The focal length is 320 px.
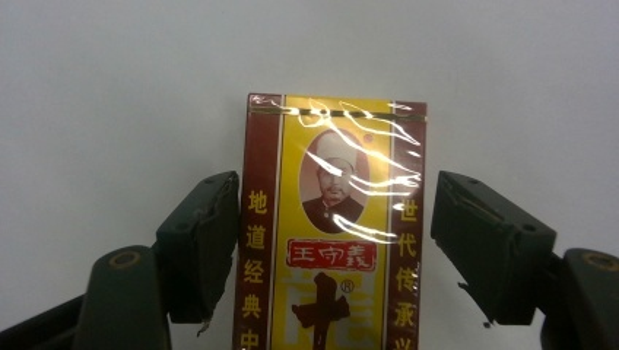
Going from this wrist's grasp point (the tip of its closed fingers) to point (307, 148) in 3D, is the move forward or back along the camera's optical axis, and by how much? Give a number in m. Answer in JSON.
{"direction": "back", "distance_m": 0.029}

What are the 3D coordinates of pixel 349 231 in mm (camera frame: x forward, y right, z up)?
(96, 12, -17)

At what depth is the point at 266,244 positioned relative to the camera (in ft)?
0.291

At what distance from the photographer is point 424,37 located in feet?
0.434

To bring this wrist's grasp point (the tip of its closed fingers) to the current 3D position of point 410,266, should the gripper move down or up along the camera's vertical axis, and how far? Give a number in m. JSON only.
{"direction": "down", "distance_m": 0.021}

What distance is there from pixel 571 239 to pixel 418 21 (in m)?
0.108

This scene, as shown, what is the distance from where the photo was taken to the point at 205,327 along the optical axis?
0.126 metres

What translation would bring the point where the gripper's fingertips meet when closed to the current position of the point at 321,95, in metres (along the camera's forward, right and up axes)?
(0.019, -0.003, 0.039)

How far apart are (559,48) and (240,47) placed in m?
0.132

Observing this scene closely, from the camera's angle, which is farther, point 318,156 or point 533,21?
point 533,21

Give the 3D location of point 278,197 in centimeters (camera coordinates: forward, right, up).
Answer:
(8.3, -0.8, -0.6)

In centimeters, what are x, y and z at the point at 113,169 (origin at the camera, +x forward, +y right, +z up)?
(13.0, -8.1, 0.2)

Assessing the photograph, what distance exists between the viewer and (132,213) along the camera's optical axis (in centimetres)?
12.9

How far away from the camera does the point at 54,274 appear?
0.128 meters

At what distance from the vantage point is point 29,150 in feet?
0.426

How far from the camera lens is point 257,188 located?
0.083m

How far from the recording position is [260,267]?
92 mm

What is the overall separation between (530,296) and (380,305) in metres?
0.041

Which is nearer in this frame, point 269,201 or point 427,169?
point 269,201

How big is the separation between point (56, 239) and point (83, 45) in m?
0.081

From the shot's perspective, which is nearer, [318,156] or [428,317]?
[318,156]

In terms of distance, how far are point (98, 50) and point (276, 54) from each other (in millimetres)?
75

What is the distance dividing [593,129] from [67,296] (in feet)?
0.734

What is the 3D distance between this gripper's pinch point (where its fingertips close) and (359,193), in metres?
0.018

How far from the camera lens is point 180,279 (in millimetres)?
66
